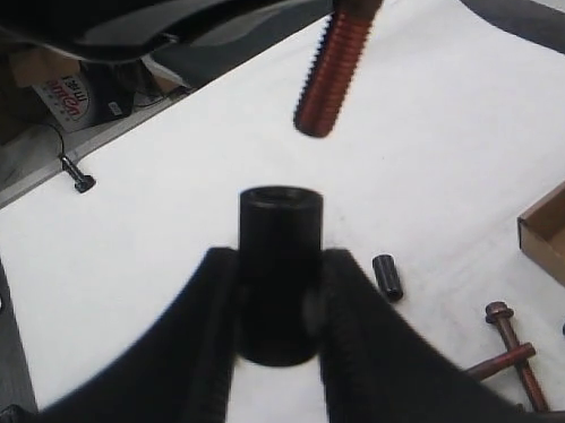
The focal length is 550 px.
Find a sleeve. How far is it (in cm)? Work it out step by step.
Pixel: (282, 217)
Endpoints: (276, 365), (282, 185)
Size in pixels = √((282 - 276)² + (365 - 185)²) = 180 px
Real size ≈ 3.5 cm
Distance from the camera = focal length × real size / size in pixels = 550 × 3.5 / 180 = 10.7 cm
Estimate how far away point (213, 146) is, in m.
0.641
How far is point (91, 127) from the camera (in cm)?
216.6
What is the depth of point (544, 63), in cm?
57.3
